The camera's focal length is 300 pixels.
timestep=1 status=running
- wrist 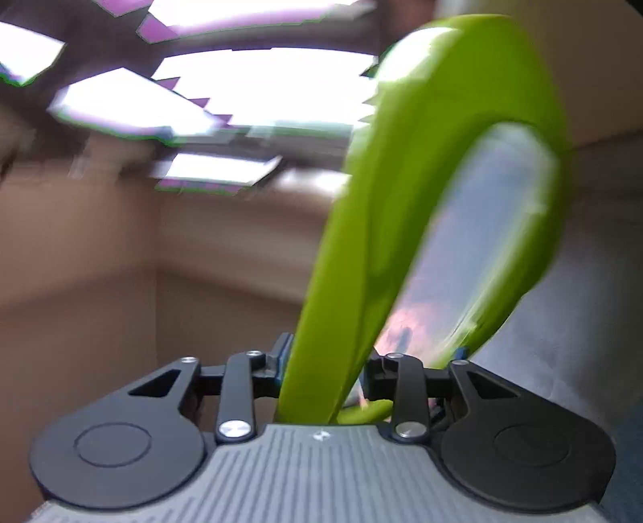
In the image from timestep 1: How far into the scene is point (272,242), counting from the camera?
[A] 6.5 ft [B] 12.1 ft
[A]
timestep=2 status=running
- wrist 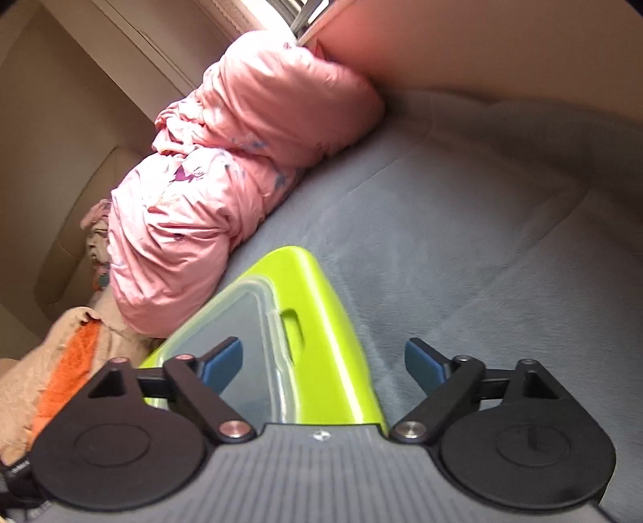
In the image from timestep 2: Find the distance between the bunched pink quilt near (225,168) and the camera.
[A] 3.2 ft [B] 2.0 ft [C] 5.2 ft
[B]
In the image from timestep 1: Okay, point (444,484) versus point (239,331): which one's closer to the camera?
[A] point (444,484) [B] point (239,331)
[A]
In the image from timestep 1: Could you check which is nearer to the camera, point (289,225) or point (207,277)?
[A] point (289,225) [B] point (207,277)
[A]
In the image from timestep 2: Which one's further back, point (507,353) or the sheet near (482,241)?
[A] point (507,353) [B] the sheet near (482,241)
[B]
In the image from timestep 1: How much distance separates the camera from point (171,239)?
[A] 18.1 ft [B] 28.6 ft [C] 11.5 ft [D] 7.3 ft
[D]
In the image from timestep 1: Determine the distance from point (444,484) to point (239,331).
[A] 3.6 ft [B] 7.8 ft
[B]
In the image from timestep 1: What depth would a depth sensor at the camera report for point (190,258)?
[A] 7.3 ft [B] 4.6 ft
[A]
